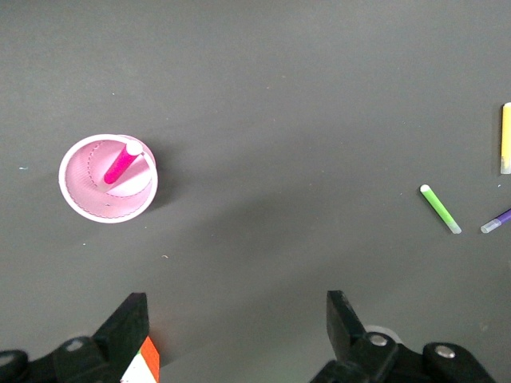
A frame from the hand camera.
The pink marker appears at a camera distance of 33 cm.
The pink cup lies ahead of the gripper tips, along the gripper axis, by 21 cm.
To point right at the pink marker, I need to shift 12 cm left and 10 cm up.
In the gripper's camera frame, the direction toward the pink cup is up.
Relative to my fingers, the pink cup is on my left.
